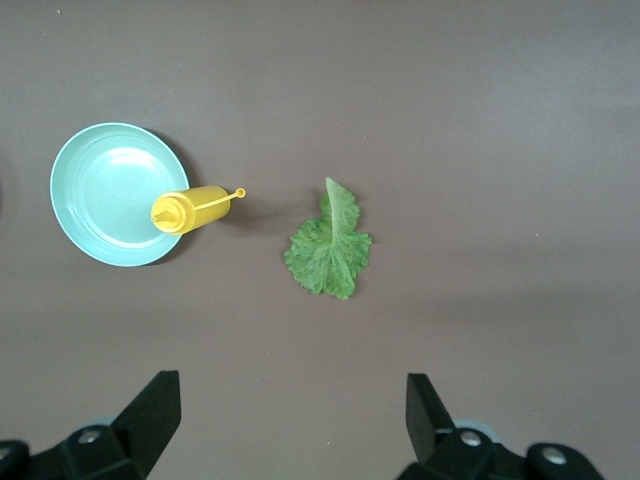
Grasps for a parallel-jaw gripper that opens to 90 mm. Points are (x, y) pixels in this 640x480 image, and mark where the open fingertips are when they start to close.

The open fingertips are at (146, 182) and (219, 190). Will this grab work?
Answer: No

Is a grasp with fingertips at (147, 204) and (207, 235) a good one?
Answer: Yes

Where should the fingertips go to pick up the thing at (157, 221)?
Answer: [[187, 241], [194, 184]]

